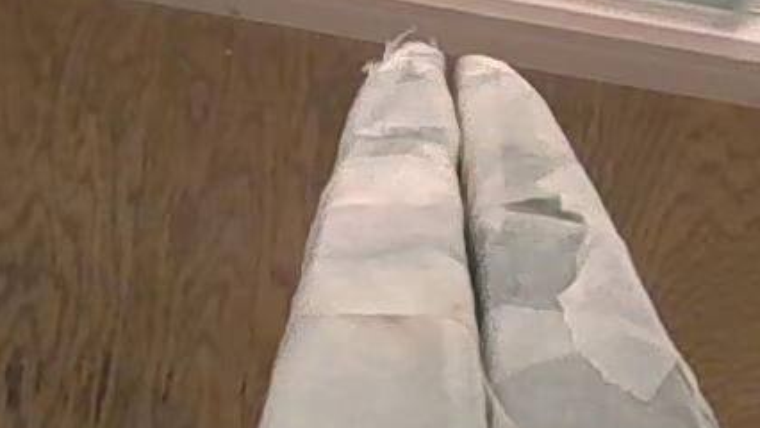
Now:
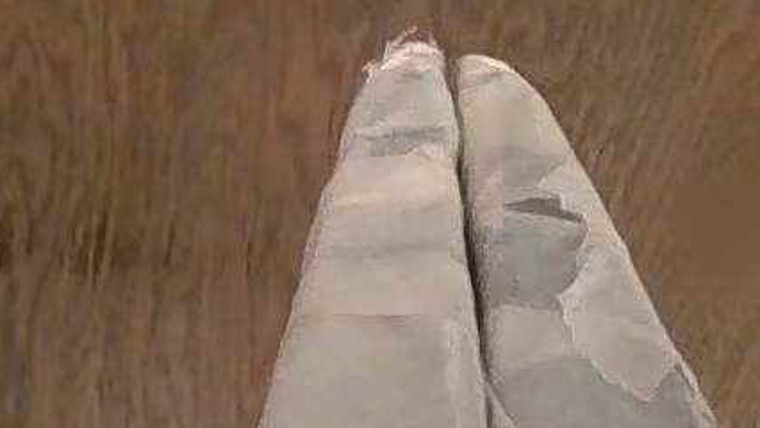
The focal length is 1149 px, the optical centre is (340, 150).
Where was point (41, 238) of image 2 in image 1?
[48, 378]
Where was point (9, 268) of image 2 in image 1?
[17, 406]
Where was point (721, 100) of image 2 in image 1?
[672, 252]
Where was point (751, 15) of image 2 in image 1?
[695, 176]
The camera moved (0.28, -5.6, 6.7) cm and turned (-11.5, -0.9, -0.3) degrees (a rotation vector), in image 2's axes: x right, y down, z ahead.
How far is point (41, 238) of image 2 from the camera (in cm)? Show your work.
Match in image 1: (48, 378)
Lens distortion: small
With the camera's turn undone = (48, 378) rotated by (11.5, 0.9, 0.3) degrees = (72, 143)
Shift in y = 143 − 238 = -95 px
Pixels from centre = 143 − 150 = -7 px
Depth = (focal length × move down − pixels from centre × move ahead) ÷ shift = (1149 × (-5.6) − (-7) × 6.7) ÷ (-95) = (-6434.4 − (-46.9)) ÷ (-95) = -6387.5 ÷ (-95) = 67.2 cm
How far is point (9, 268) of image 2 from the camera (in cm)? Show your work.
Match in image 1: (17, 406)
Lens distortion: small
With the camera's turn undone = (17, 406) rotated by (11.5, 0.9, 0.3) degrees = (43, 169)
Shift in y = 169 − 268 = -99 px
Pixels from centre = 169 − 150 = 19 px
Depth = (focal length × move down − pixels from centre × move ahead) ÷ shift = (1149 × (-5.6) − 19 × 6.7) ÷ (-99) = (-6434.4 − 127.3) ÷ (-99) = -6561.7 ÷ (-99) = 66.3 cm
